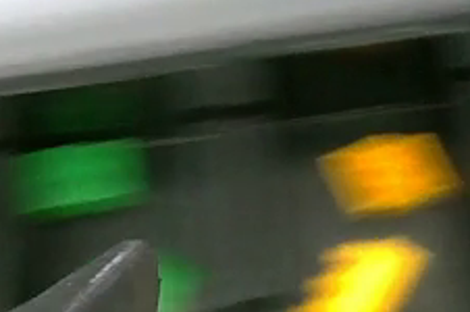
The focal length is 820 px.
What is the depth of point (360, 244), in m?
0.404
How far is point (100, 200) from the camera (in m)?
0.407
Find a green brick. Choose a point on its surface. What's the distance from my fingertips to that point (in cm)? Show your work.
Where the fingertips would meet: pixel (321, 259), depth: about 14.9 cm
Green brick: pixel (71, 179), depth: about 40.6 cm
Forward = object depth - fingertip depth = 40.6 - 14.9 = 25.7 cm
Right of the fingertips: about -12.4 cm
Down from the fingertips: about -0.3 cm
Total distance = sqrt(forward^2 + right^2 + down^2) = sqrt(25.7^2 + (-12.4)^2 + (-0.3)^2) = 28.5 cm
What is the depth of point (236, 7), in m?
0.429
